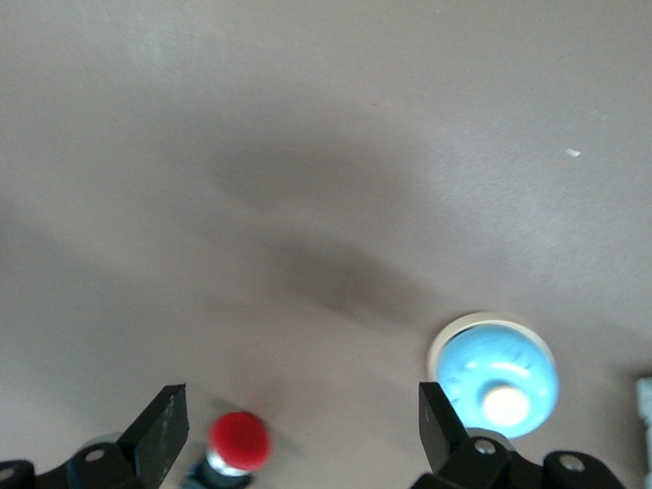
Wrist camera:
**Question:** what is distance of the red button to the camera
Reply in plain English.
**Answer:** The camera depth at the red button is 23.4 cm.

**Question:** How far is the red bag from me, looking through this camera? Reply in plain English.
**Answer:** I can't answer that: there isn't a red bag in the photo.

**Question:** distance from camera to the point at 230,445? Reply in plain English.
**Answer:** The camera depth at the point at 230,445 is 23.0 cm.

